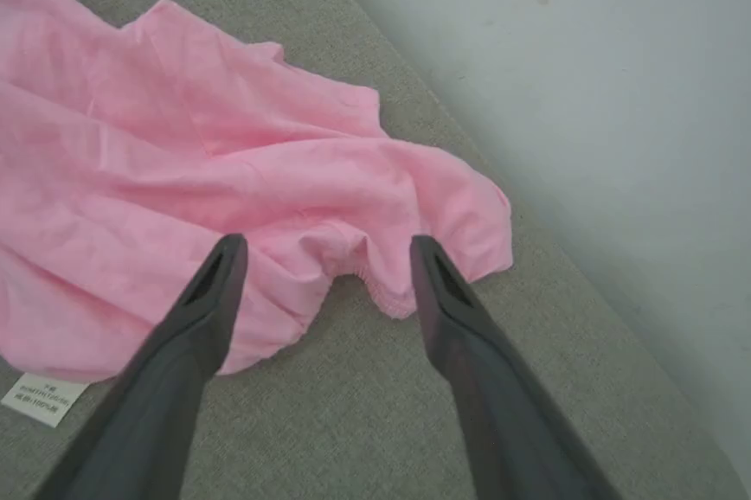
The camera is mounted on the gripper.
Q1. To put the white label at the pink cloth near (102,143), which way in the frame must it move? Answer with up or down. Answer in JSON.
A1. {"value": "up"}

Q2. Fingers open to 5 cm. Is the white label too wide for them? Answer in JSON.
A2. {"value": false}

